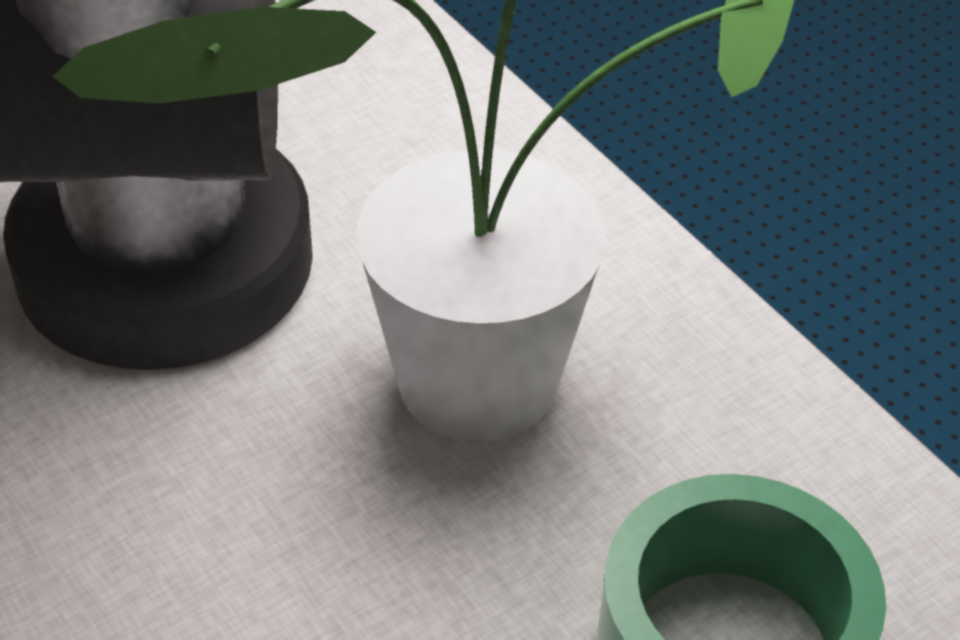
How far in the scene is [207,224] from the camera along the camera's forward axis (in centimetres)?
72.5

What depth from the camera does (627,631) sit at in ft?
1.95

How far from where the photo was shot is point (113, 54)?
1.554ft

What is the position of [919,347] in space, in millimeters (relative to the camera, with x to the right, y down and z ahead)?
(447, 28, 1742)

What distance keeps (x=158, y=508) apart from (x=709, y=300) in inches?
10.28

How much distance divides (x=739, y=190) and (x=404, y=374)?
4.115 feet

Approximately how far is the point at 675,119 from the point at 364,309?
126.7cm

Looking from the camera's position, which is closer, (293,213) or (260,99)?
(260,99)

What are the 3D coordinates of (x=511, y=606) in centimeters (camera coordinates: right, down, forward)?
(1.2, 11.0, 65.9)

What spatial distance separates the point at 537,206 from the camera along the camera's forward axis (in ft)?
2.24

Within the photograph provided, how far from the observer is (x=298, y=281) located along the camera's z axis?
0.76 meters

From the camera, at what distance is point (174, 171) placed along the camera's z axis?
2.228 feet

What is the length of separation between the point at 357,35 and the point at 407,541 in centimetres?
27.7

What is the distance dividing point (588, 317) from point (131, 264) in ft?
0.66

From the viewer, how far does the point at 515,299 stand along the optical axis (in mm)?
648

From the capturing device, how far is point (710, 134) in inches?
77.27

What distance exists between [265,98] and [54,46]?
0.09m

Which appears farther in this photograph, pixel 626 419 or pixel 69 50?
pixel 626 419

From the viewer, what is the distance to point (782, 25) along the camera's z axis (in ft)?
2.12

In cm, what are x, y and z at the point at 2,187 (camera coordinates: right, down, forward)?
(-22.7, -6.3, 81.6)
